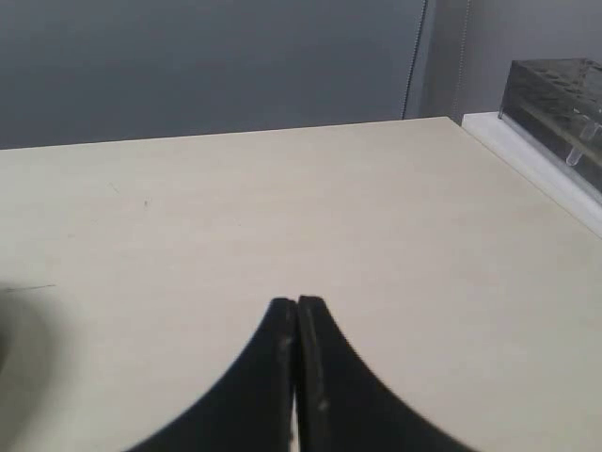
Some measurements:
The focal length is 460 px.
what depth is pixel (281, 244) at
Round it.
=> 44 cm
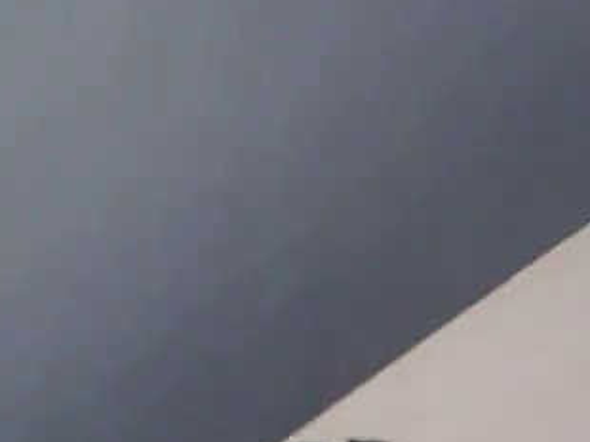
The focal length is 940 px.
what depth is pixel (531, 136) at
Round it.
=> 87 cm
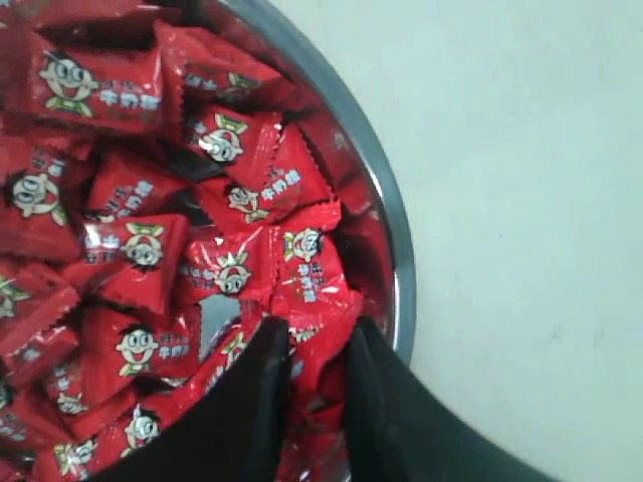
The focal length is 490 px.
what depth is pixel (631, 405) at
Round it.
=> 26 cm
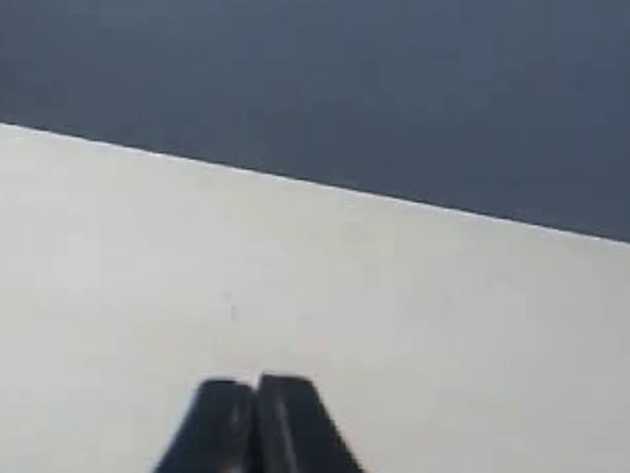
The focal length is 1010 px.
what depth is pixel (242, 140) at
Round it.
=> 103 cm
